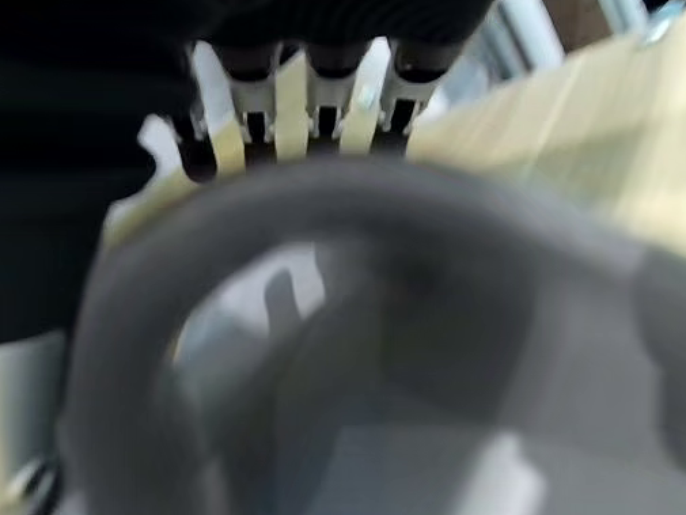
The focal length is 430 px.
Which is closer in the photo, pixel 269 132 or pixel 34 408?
pixel 34 408

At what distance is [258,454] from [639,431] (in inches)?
4.47

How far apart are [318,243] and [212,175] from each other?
4.0 cm

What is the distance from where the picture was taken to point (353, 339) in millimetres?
156

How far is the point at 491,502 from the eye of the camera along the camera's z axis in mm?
132

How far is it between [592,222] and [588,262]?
0.011 m

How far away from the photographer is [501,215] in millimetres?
119

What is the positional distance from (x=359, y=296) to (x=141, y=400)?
77 millimetres

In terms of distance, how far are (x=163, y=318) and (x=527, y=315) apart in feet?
0.360

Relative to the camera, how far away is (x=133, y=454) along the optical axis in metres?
0.115

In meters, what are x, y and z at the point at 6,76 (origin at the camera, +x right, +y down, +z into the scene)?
(-0.036, -0.020, 0.043)

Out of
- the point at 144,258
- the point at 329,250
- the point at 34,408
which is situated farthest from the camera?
the point at 329,250

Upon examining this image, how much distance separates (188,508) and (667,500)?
0.136 m

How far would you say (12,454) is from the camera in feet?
0.252

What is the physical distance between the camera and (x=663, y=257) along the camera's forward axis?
0.396 ft

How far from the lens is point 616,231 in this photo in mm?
124

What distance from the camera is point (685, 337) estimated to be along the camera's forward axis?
123mm

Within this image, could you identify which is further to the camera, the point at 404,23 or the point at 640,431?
the point at 640,431

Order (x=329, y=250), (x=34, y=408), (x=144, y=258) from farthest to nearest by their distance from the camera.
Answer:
(x=329, y=250)
(x=144, y=258)
(x=34, y=408)

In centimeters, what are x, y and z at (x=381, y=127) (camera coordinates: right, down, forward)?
(1.2, -4.1, 13.5)

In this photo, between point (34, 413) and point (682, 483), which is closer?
point (34, 413)

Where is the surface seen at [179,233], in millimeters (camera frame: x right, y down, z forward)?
(-41, -6, 103)

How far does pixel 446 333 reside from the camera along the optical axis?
5.81 inches
